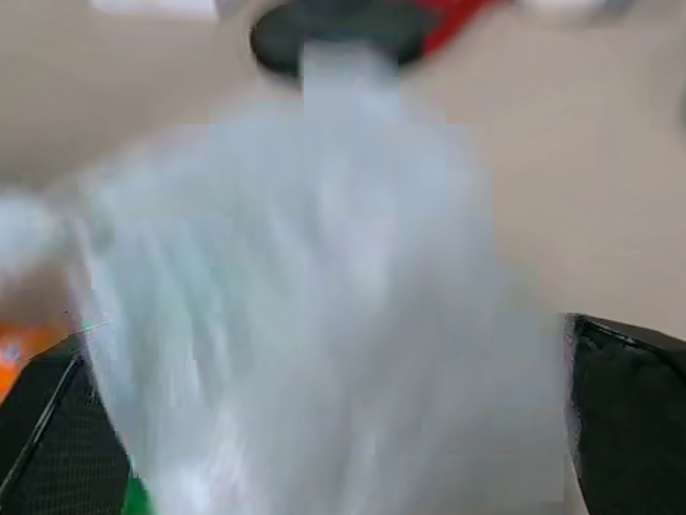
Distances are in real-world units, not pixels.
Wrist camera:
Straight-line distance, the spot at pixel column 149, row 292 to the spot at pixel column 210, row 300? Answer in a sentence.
The direct distance between the spot at pixel column 149, row 292 and the spot at pixel column 210, row 300 works out to 0.9 centimetres.
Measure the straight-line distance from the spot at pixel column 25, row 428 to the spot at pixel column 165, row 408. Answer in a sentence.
Taking depth into account, the spot at pixel column 25, row 428 and the spot at pixel column 165, row 408 are 2.0 centimetres apart.
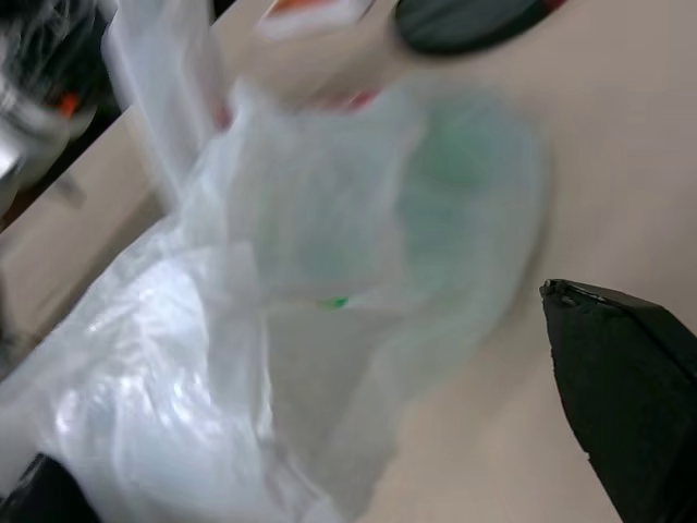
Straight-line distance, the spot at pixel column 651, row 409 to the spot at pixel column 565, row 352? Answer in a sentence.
The direct distance between the spot at pixel column 651, row 409 and the spot at pixel column 565, row 352 works out to 2.4 centimetres.
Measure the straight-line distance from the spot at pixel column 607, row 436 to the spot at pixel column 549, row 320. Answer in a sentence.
Taking depth into account, the spot at pixel column 607, row 436 and the spot at pixel column 549, row 320 are 2.7 centimetres apart.
